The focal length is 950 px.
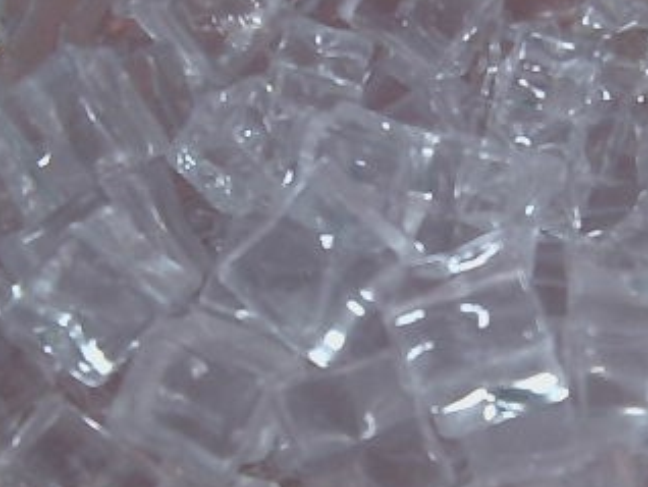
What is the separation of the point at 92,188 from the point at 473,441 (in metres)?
0.080

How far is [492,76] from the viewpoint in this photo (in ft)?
0.647

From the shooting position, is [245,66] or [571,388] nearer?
[571,388]

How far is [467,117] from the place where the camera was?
19.4cm

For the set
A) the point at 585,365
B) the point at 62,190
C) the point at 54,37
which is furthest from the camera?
the point at 54,37

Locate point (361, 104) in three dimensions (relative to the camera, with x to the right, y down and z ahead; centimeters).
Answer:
(0.8, -2.8, 19.3)

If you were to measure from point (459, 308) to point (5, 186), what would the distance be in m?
0.082

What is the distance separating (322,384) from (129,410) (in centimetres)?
3.0

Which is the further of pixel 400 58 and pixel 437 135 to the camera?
pixel 400 58

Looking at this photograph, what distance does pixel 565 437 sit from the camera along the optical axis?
139 millimetres

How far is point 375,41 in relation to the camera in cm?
20.0

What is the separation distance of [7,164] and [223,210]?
38 mm

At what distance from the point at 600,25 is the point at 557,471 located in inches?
4.19

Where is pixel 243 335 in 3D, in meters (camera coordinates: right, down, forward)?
(-0.013, 0.015, 0.153)

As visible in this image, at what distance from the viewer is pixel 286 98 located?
190 millimetres

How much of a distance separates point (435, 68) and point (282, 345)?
7.5cm

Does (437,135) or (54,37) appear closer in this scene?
(437,135)

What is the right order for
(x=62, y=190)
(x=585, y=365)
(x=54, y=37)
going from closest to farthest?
1. (x=585, y=365)
2. (x=62, y=190)
3. (x=54, y=37)

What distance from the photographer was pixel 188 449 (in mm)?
144

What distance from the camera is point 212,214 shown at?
17.8cm

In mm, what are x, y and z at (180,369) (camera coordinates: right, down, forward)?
(-22, 20, 149)

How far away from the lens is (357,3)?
203 mm

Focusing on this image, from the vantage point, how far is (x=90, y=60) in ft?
0.582
